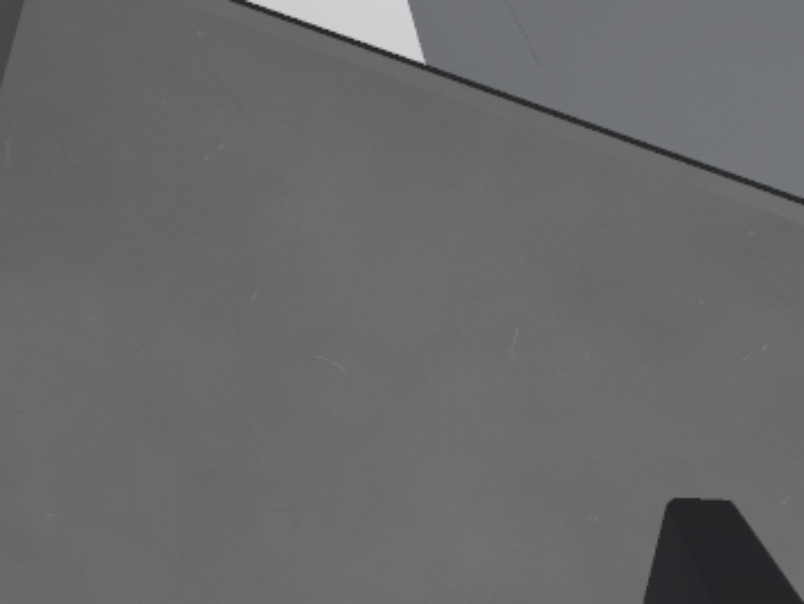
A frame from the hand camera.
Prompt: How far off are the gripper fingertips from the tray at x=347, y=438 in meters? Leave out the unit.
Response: 0.141

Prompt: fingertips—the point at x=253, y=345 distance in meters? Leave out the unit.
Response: 0.139

